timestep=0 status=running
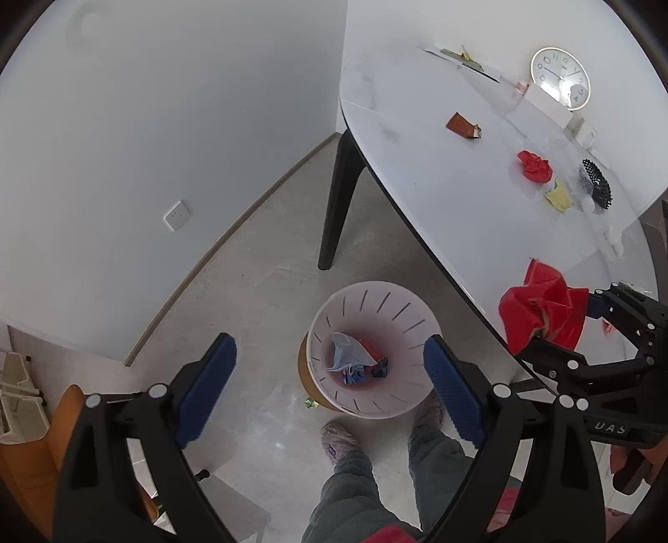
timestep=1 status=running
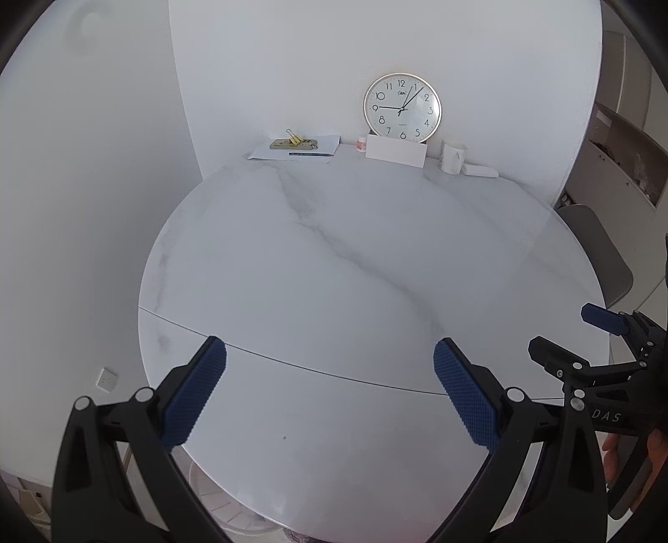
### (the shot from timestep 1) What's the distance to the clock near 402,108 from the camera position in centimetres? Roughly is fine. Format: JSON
{"result_cm": 68}

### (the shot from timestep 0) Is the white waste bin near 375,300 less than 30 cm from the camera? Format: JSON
{"result": false}

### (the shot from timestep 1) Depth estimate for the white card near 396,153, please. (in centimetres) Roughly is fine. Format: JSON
{"result_cm": 74}

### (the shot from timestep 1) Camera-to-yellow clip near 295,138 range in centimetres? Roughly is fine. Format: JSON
{"result_cm": 82}

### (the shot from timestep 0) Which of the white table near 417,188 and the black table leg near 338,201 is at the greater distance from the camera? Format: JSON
{"result": "black table leg"}

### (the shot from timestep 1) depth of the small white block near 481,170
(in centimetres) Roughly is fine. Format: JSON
{"result_cm": 73}

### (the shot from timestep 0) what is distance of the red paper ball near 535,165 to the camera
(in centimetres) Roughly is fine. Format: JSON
{"result_cm": 31}

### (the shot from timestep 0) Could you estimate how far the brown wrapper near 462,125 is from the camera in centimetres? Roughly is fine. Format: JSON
{"result_cm": 35}

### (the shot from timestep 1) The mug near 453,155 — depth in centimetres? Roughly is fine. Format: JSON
{"result_cm": 68}

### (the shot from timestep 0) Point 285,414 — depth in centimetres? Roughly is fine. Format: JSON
{"result_cm": 83}

